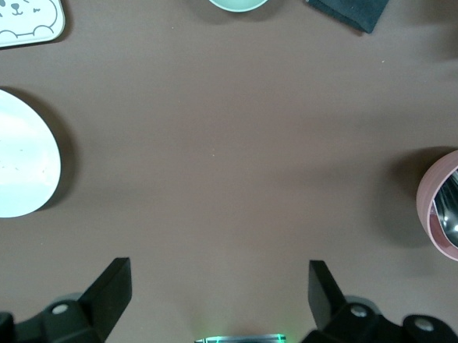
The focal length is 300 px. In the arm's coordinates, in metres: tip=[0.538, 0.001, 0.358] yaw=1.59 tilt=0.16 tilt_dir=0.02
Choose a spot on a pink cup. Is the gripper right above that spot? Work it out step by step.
Pink cup: pixel (442, 169)
Going straight down, the gripper lands at: (233, 133)
Error right in the image ≈ 0.324 m
Error up in the image ≈ -0.048 m
Image right, in the arm's axes = (cos(yaw), sin(yaw)) = (cos(1.59), sin(1.59)) = (-0.019, 1.000)
Image up, in the arm's axes = (-sin(yaw), cos(yaw)) = (-1.000, -0.019)
Move = error right · image right + error up · image up = 0.324 · (-0.019, 1.000) + (-0.048) · (-1.000, -0.019) = (0.042, 0.325) m
Goal = tip + move = (0.538, 0.001) + (0.042, 0.325) = (0.580, 0.326) m
Length of the move = √(0.042² + 0.325²) = 0.328 m
Lined up (within 0.02 m)? 0.328 ≥ 0.02, so no
